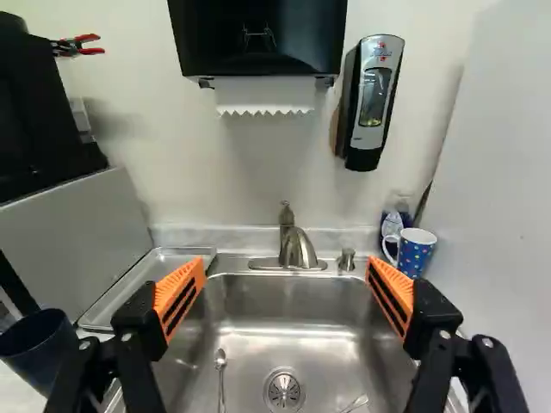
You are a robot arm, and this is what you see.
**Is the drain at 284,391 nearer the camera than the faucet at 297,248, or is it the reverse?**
Pretty sure it's the faucet.

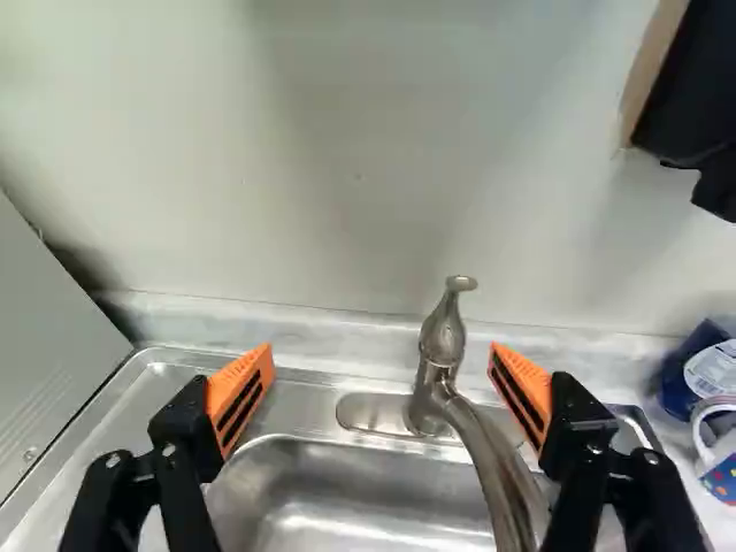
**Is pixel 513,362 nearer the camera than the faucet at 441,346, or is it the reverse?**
Pretty sure it's pixel 513,362.

